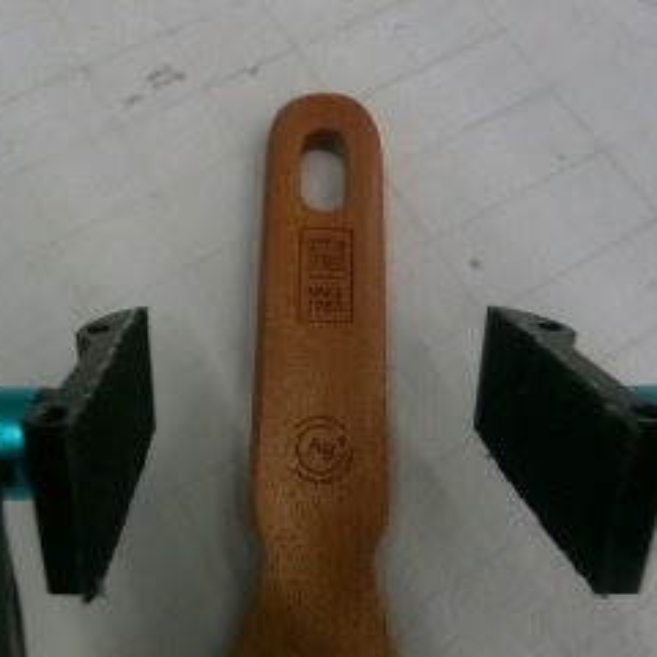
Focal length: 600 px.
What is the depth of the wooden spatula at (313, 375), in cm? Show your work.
Actual span: about 2.4 cm
Endpoints: (255, 375), (387, 375)
Span in pixels = 387 - 255 = 132 px
Depth = focal length * actual span / span in pixels = 600 * 2.4 / 132 = 10.9 cm
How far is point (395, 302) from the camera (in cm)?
12.5
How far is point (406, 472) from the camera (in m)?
0.114
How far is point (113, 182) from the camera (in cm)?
13.3
